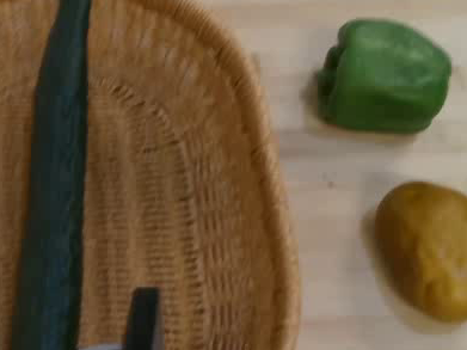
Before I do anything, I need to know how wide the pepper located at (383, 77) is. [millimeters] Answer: 90
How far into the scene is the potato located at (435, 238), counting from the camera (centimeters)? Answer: 44.6
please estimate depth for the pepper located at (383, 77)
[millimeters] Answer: 485
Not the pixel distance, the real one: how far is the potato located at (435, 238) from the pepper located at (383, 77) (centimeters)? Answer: 11.4
